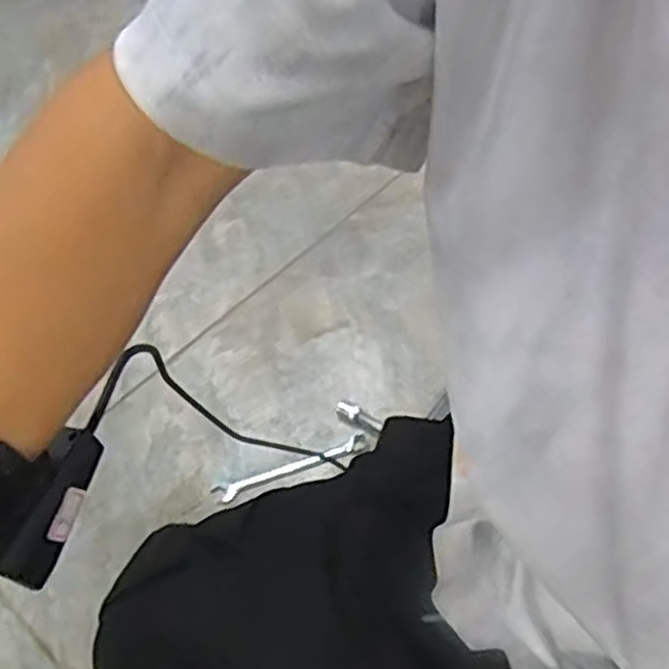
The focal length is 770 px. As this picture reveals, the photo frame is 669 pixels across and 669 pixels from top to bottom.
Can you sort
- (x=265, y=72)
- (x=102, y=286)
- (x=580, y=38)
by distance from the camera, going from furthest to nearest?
(x=102, y=286) > (x=265, y=72) > (x=580, y=38)

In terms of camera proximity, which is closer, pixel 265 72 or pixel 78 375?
pixel 265 72

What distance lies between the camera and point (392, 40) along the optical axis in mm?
247

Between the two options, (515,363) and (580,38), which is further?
(515,363)

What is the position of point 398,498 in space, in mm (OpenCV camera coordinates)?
(44, 113, 522)

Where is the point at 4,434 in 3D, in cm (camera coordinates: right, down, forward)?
(-12.0, 3.7, 27.9)

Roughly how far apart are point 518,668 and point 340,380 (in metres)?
0.53

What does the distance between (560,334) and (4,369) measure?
208 millimetres

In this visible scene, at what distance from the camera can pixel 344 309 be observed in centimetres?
99.5

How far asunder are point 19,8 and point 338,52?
4.694 ft

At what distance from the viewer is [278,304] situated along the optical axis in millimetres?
1009

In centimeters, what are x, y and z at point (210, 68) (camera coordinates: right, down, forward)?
(-4.0, -8.5, 26.0)

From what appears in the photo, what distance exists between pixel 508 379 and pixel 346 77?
13.8 cm

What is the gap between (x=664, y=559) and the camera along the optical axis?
273 millimetres

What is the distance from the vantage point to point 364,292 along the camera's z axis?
1.01 metres

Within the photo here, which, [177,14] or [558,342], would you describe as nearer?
[177,14]

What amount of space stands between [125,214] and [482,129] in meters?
0.13

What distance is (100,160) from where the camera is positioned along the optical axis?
267 mm

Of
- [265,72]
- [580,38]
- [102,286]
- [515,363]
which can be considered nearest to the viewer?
[580,38]

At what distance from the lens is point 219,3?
0.25 meters

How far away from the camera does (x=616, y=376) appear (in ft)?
1.01

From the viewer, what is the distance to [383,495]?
52.9 cm

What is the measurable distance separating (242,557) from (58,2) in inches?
49.28
